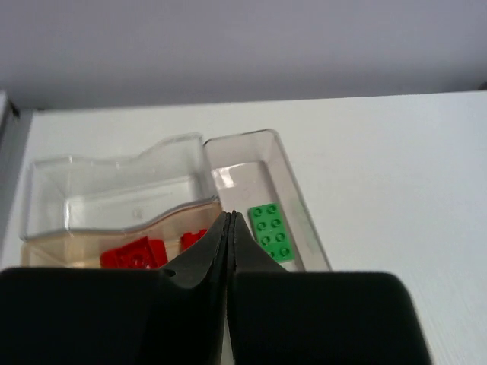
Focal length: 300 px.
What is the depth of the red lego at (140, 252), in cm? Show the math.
Physical size ≈ 6.0 cm
Edges: (103, 252), (166, 252)
Size in the image = 166 - 103 = 63 px
Depth = focal length * physical size / size in the image = 300 * 6.0 / 63 = 28.6 cm
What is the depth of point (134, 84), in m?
0.401
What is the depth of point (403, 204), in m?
0.355
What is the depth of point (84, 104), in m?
0.416
